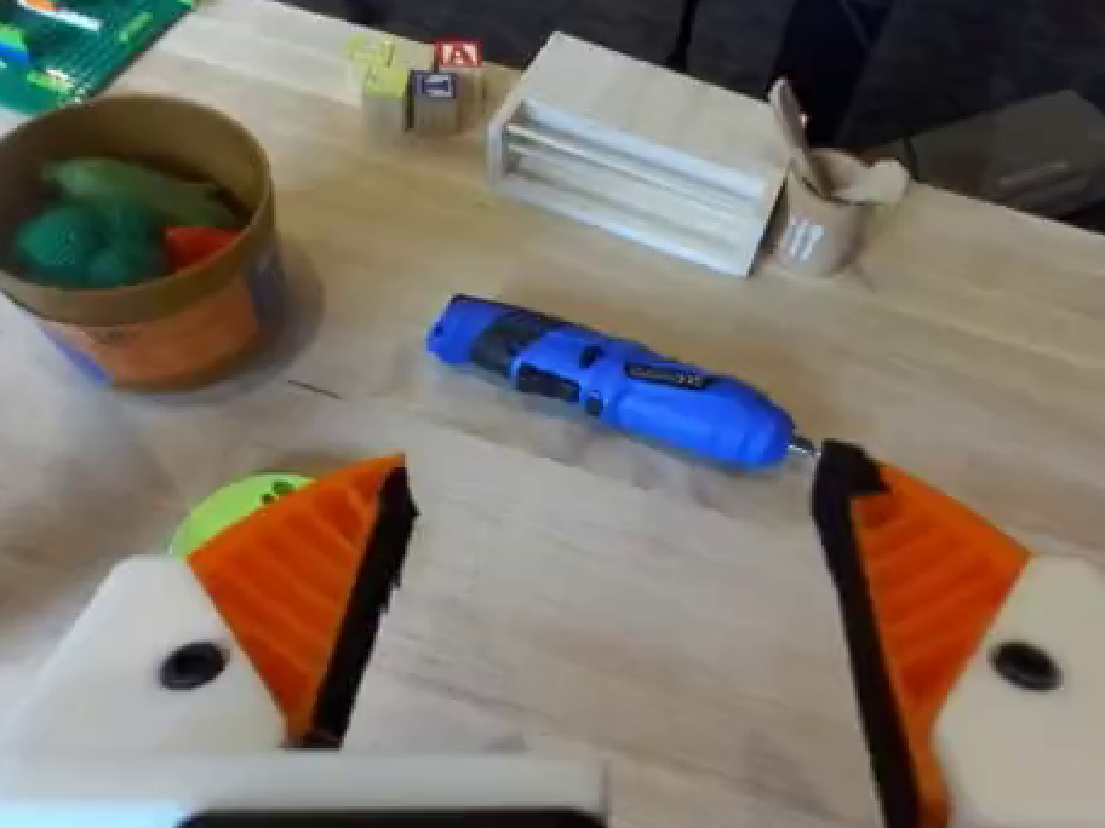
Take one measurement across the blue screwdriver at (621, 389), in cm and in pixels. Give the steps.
Real size ≈ 5.0 cm
Edge pixels: (607, 428), (639, 341)
Apparent size = √((639 − 607)² + (428 − 341)²) = 93 px
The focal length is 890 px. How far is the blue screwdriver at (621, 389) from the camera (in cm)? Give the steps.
Depth = focal length × real size / apparent size = 890 × 5.0 / 93 = 47.8 cm
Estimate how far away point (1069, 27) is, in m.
2.058
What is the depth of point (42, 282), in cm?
41.4
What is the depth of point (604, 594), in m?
0.455
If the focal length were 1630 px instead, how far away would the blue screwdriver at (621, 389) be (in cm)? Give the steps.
Depth = focal length × real size / apparent size = 1630 × 5.0 / 93 = 87.6 cm
